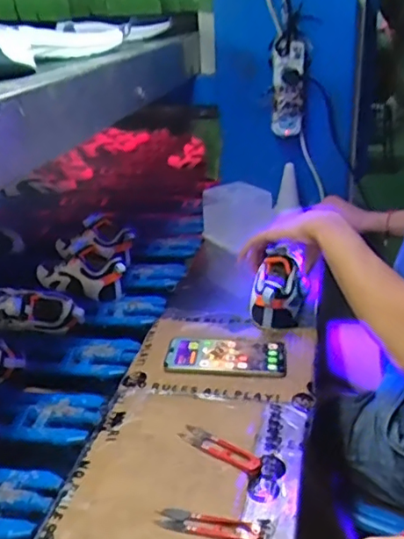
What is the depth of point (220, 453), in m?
0.617
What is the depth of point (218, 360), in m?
0.772
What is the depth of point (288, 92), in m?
1.168
